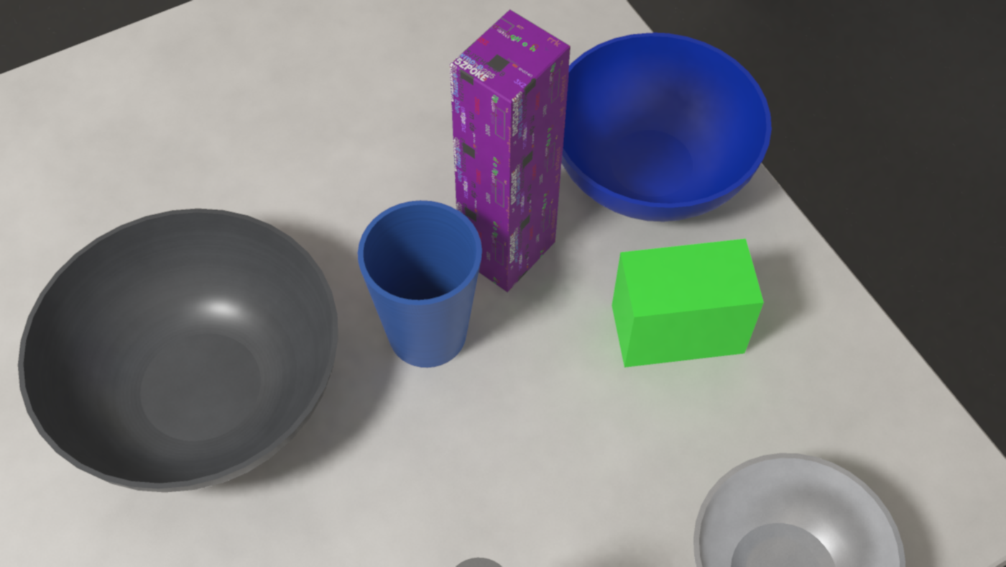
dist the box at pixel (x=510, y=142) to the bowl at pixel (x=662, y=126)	22 centimetres.
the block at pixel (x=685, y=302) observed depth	70 centimetres.
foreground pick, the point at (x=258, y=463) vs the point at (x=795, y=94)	The point at (x=258, y=463).
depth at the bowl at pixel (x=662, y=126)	83 centimetres.
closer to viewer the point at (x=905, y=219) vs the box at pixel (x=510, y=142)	The box at pixel (x=510, y=142).
